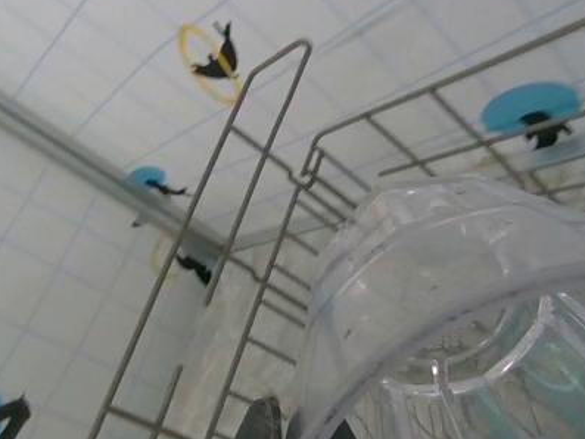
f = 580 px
Operator: Say which is more distant from the camera: the spot at (74, 3) or the spot at (56, 260).
A: the spot at (56, 260) B: the spot at (74, 3)
Robot: A: the spot at (56, 260)
Operator: how far away is the spot at (512, 40) from the camera in this shot
A: 0.95m B: 0.46m C: 0.23m
Robot: B: 0.46m
Operator: Find the real distance, not the image one, between the spot at (512, 40) and the spot at (74, 3).
A: 0.65m B: 0.42m
Robot: B: 0.42m
Operator: Please report the distance between the lens and the spot at (385, 27).
A: 0.24m B: 0.49m
Robot: B: 0.49m
Operator: How far does the spot at (199, 6) lie from the point of view of this shot?
A: 0.17m B: 0.30m C: 0.95m D: 0.54m
Robot: D: 0.54m
